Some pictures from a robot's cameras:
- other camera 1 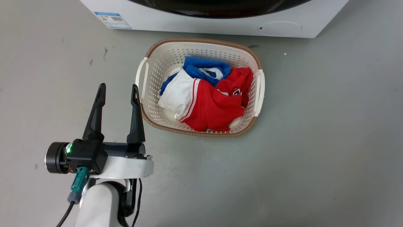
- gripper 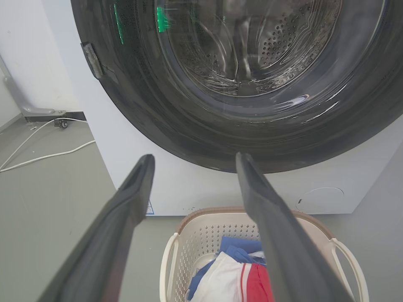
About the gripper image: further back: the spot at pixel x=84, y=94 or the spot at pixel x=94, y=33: spot at pixel x=84, y=94
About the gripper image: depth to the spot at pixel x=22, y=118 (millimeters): 1014
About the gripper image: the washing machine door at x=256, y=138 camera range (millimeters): 353
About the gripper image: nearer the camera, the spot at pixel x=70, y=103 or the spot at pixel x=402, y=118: spot at pixel x=402, y=118
